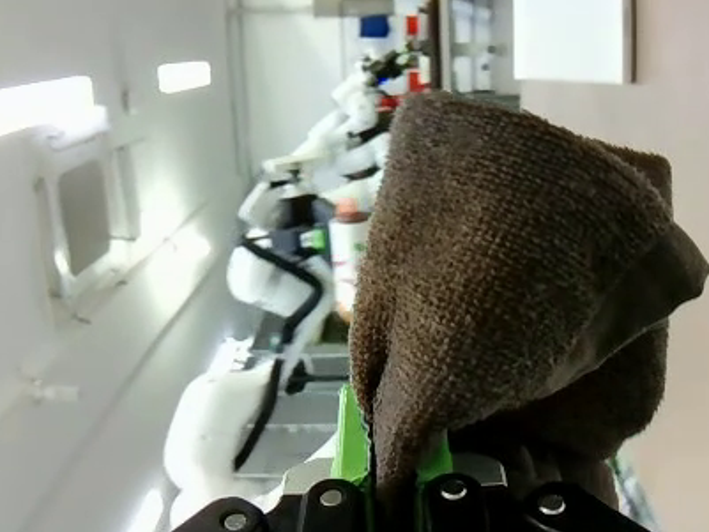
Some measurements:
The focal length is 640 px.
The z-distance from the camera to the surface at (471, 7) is 4.98 m.
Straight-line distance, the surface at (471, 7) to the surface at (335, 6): 1.21 m.
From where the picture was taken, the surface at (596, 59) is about 0.52 m away.
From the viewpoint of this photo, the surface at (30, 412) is 2.30 m away.
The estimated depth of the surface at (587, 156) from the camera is 0.11 m.
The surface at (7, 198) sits 2.24 m from the camera.
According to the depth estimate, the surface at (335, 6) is 5.35 m from the camera.
